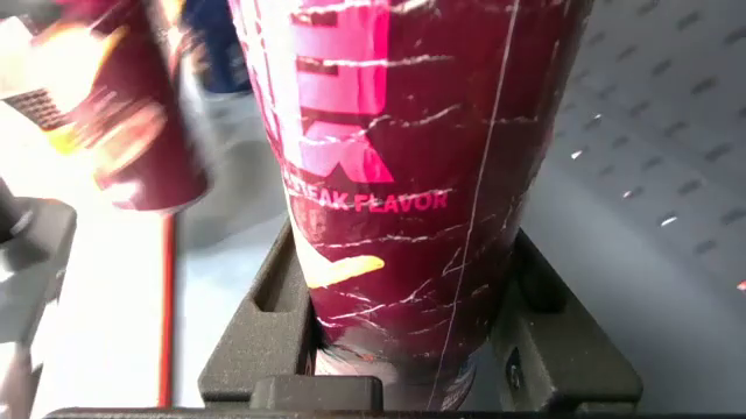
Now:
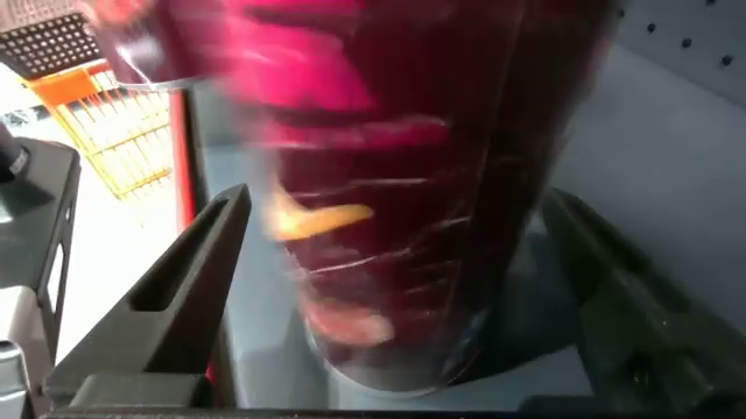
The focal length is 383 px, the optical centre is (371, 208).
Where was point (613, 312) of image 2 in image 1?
on the gripper
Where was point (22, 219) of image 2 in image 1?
[19, 275]
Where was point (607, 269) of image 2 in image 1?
on the gripper
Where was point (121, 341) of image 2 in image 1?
on the gripper
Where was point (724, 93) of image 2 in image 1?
[631, 222]
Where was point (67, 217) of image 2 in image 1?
[58, 275]
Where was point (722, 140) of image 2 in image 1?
[622, 267]
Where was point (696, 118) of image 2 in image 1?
[606, 243]
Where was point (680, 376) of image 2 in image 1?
on the gripper
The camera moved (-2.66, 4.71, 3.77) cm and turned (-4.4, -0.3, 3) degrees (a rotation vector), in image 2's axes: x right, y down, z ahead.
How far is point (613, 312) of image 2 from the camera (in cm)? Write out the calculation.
In image 1: it moves with the camera, so can't triangulate
Depth by eye ≈ 8.6 cm
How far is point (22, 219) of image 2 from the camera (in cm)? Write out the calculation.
In image 1: (19, 275)
Lens distortion: small
With the camera's turn undone = (19, 275) rotated by (4.4, 0.3, -3) degrees = (30, 263)
Parallax in y = 263 − 219 = 44 px
Pixels from centre = 263 − 208 = 55 px
Depth = (focal length × move down − pixels from centre × move ahead) ÷ parallax = (383 × 4.71 − 55 × 3.77) ÷ 44 = (1803.93 − 207.35) ÷ 44 = 1596.58 ÷ 44 = 36.3 cm
